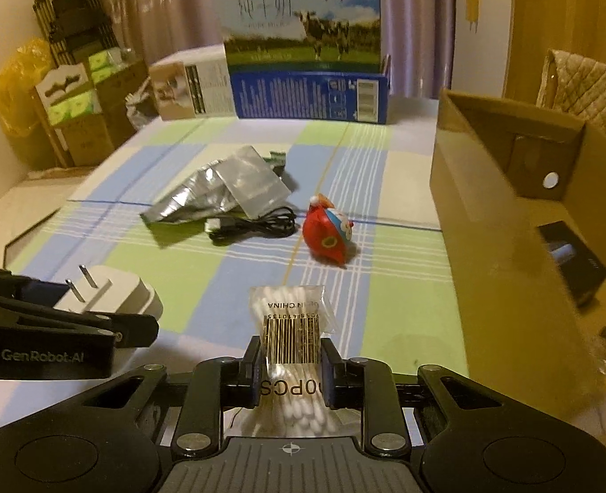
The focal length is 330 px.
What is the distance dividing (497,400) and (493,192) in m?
0.16

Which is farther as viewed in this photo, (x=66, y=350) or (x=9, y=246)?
(x=9, y=246)

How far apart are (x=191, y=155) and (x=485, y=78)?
2.596 feet

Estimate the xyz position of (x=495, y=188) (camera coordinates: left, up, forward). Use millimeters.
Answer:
(-121, 38, 183)

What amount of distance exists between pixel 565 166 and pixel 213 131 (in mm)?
572

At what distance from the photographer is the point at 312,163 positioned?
0.45 metres

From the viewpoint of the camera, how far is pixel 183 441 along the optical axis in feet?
0.18

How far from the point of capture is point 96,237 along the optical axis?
0.37 meters

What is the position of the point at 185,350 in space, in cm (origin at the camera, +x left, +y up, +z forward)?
(9.4, -8.3, 24.9)

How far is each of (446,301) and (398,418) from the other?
23.1 cm

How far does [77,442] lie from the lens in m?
0.04

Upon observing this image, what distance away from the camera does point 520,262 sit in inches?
5.81

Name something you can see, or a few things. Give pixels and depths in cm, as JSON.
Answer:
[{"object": "open brown cardboard box", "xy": [509, 225], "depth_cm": 16.2}]

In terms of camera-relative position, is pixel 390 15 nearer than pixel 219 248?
No

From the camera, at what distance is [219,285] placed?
30.1cm

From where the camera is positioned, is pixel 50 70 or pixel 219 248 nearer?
pixel 219 248

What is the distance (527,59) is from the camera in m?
0.51

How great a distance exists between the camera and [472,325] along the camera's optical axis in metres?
0.22
